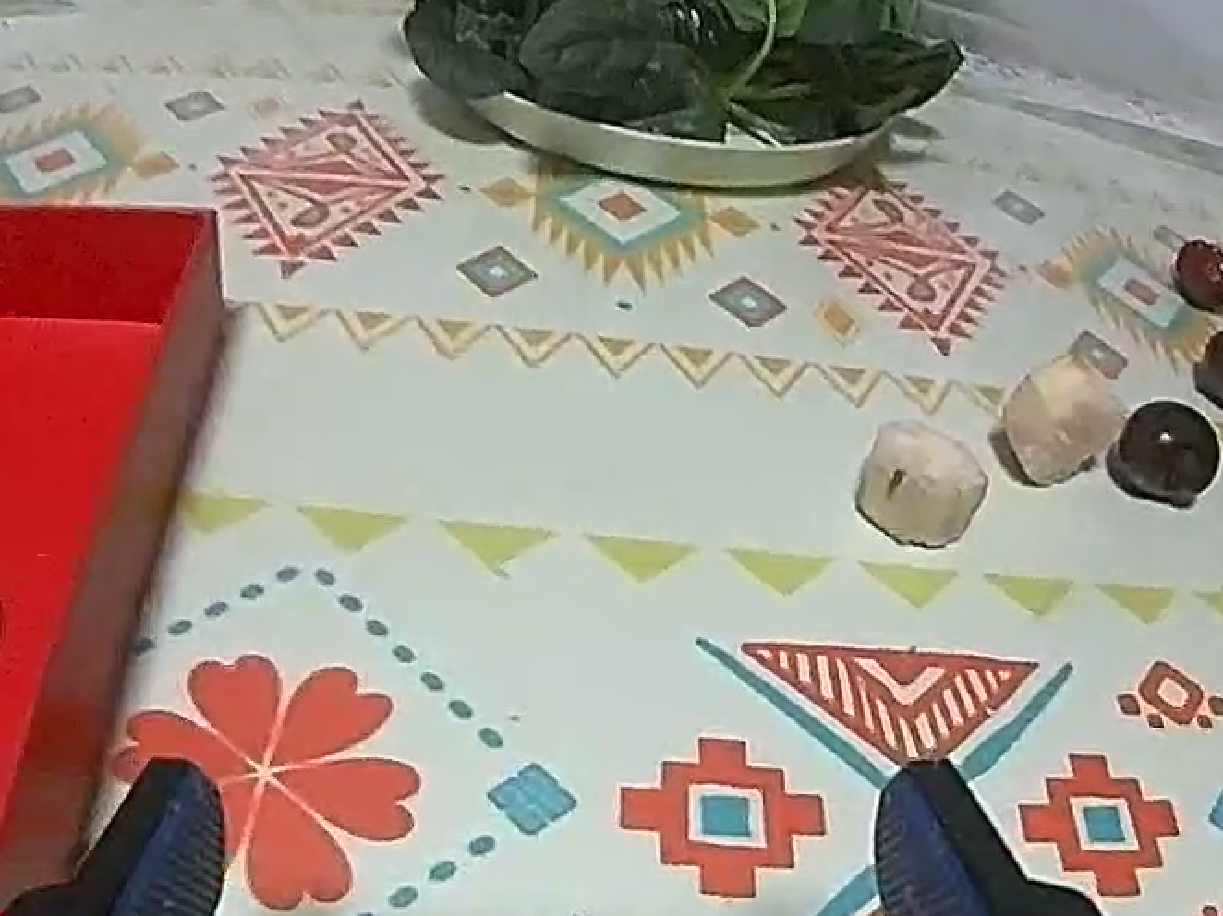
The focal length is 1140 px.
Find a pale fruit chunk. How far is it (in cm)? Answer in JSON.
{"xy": [926, 486], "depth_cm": 24.3}
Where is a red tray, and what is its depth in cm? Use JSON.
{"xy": [2, 379], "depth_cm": 25.2}
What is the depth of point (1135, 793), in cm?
20.5
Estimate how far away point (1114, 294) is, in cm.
34.8
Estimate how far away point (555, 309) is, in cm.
29.9
